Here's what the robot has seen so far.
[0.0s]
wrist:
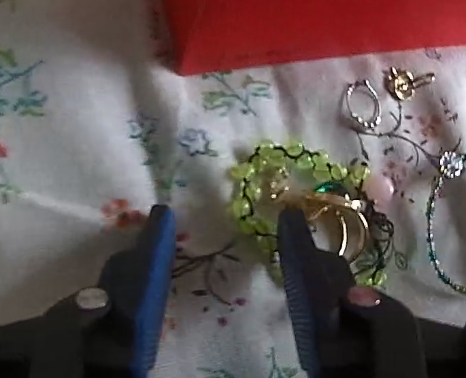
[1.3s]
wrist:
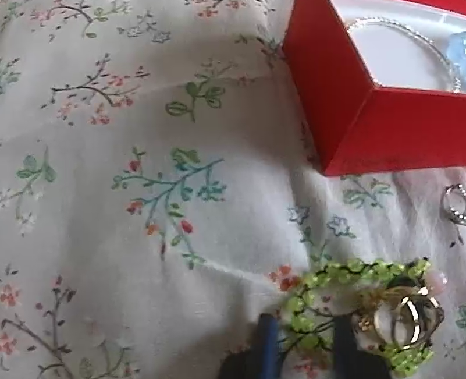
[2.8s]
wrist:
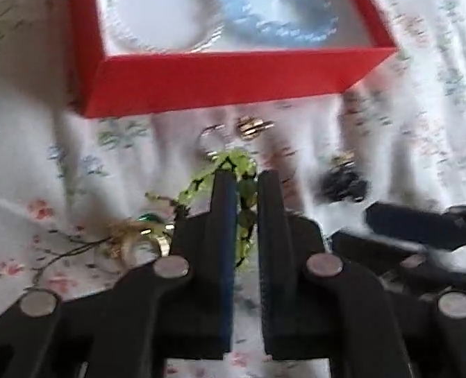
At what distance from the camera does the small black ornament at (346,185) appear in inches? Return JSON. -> {"answer_in": 9.7}
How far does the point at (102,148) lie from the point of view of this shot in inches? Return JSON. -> {"answer_in": 7.9}
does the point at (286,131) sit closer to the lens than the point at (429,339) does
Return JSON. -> {"answer": false}
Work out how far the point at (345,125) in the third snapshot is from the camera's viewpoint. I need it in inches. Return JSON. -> {"answer_in": 10.8}
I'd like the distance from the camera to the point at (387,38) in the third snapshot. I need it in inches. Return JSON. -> {"answer_in": 9.5}
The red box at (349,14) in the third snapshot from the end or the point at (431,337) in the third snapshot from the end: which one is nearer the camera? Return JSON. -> {"answer": "point at (431,337) in the third snapshot from the end"}
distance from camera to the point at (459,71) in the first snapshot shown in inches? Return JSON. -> {"answer_in": 6.8}
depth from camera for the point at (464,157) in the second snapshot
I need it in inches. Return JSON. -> {"answer_in": 6.1}
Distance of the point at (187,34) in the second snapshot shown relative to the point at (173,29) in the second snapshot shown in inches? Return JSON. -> {"answer_in": 0.4}
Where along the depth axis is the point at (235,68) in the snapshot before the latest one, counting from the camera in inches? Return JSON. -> {"answer_in": 6.9}
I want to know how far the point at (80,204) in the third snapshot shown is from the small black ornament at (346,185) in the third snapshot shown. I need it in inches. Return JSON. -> {"answer_in": 5.8}
